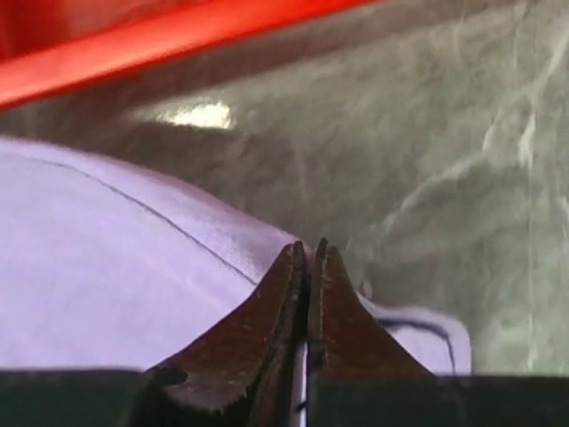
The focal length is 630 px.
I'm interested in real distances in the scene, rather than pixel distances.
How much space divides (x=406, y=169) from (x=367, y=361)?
7.46 inches

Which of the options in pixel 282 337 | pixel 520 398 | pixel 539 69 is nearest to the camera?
pixel 520 398

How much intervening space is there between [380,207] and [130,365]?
5.34 inches

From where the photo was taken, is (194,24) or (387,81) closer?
(194,24)

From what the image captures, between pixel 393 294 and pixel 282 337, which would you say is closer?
pixel 282 337

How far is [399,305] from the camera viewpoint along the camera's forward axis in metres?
0.272

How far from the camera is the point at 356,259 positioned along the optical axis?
27.2 centimetres

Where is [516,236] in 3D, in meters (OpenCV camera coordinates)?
(0.098, 0.010, 0.259)

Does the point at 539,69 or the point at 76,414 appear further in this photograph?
the point at 539,69

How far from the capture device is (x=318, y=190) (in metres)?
0.270

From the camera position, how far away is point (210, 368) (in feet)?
0.263

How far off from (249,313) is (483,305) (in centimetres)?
18.9

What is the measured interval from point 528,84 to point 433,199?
61mm

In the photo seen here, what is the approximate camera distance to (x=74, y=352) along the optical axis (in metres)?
0.300

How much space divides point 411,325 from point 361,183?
0.065 metres

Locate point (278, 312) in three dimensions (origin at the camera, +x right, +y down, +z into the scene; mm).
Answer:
(-1, 16, 102)

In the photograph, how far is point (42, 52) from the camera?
0.200 meters

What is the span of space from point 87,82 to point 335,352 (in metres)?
0.147

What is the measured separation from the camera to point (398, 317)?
10.69 inches

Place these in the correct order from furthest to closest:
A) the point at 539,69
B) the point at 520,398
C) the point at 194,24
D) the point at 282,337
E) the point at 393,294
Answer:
the point at 393,294
the point at 539,69
the point at 194,24
the point at 282,337
the point at 520,398

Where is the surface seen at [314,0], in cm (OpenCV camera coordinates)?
(0.9, -6.3, 18.3)

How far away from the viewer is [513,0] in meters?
0.245

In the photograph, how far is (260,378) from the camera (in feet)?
0.255
